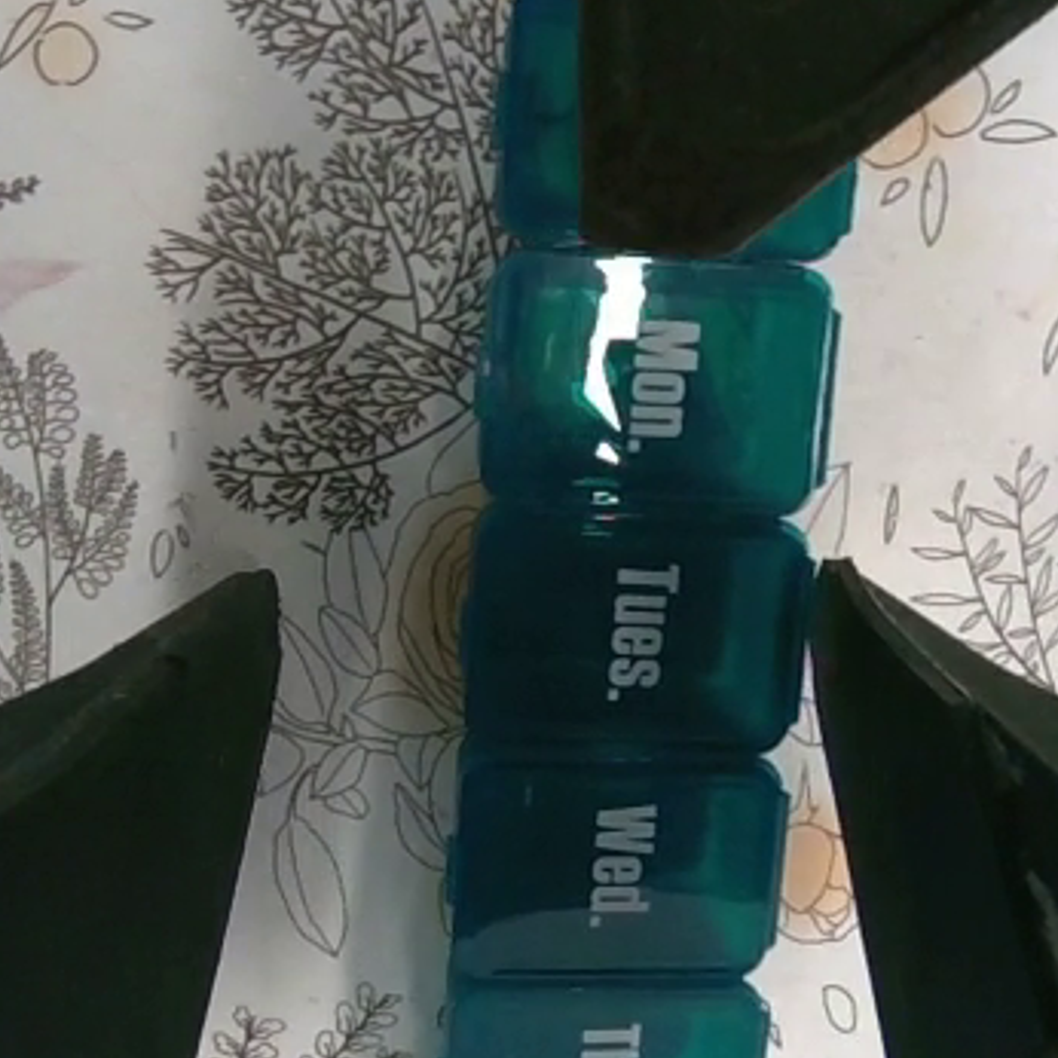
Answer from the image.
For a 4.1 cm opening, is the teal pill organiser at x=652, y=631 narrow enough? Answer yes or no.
Yes.
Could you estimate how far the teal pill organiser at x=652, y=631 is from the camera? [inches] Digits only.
5.4
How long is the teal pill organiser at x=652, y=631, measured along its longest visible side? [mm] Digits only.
39
